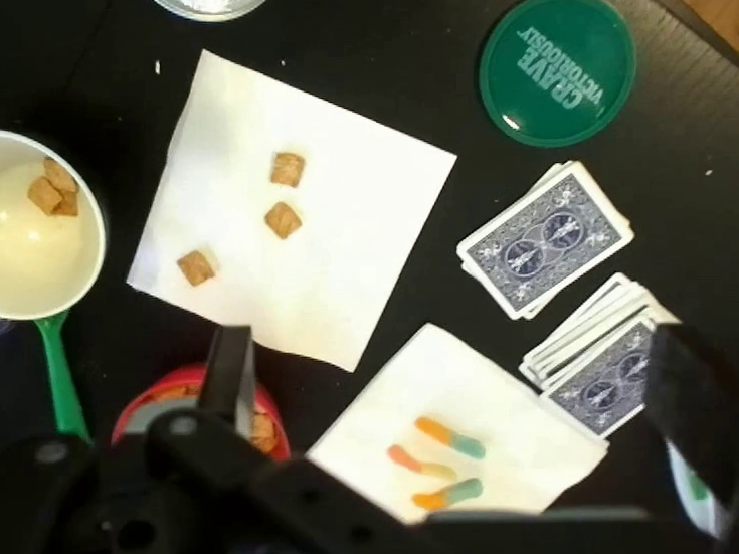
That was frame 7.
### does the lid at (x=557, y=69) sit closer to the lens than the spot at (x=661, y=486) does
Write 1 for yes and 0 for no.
1

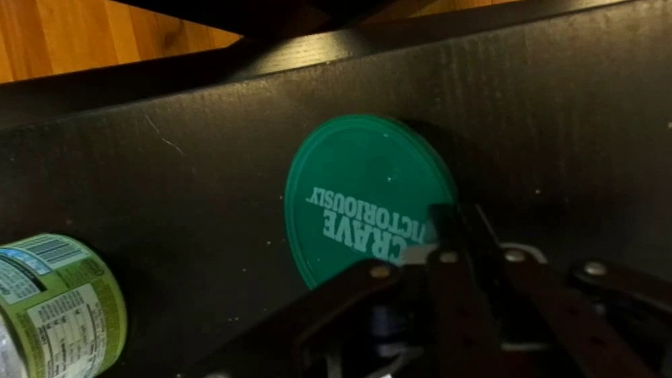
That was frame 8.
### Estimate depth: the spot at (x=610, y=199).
approx. 18.9 centimeters

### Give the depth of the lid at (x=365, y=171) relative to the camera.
approx. 18.1 centimeters

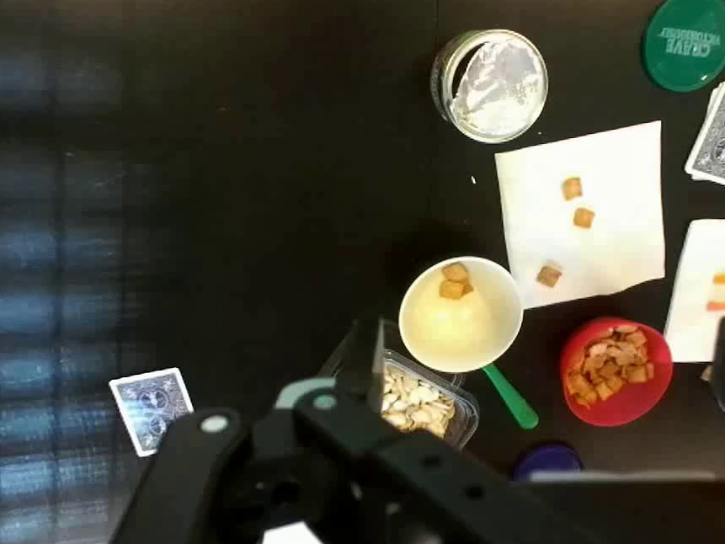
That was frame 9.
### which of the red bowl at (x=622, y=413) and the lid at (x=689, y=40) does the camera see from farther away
the red bowl

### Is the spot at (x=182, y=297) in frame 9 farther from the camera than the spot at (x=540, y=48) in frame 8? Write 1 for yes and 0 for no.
1

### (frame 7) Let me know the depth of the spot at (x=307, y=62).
approx. 43.6 centimeters

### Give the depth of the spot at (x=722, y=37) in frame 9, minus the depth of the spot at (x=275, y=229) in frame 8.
29.0 centimeters

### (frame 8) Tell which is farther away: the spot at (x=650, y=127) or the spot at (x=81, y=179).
the spot at (x=81, y=179)

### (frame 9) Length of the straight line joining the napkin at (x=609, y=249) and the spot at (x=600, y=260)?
approx. 1.4 centimeters

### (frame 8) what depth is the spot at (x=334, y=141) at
approx. 18.6 centimeters

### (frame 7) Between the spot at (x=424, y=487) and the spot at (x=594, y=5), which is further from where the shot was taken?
the spot at (x=424, y=487)

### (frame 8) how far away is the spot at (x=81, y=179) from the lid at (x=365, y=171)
approx. 18.0 centimeters

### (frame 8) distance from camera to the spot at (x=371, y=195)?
approx. 18.2 centimeters

